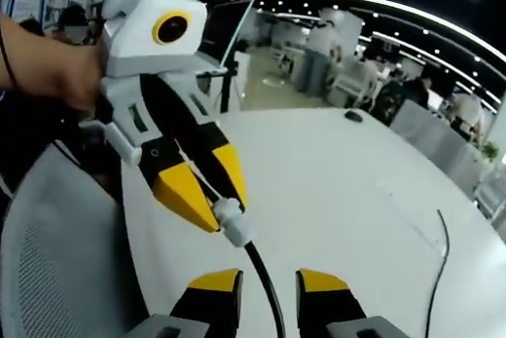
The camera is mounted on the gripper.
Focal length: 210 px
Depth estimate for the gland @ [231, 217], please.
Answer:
Somewhere near 118 millimetres.
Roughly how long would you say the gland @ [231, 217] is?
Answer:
33 millimetres, roughly.
